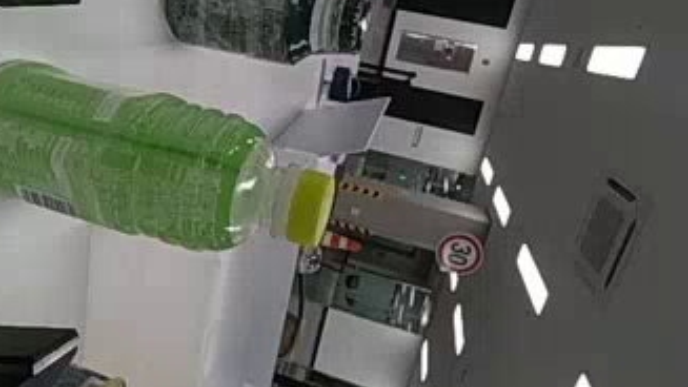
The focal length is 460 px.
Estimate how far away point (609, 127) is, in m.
4.050
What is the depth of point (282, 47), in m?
0.290
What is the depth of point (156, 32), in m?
0.306
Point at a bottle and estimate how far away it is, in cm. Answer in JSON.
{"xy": [152, 165], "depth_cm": 16.8}
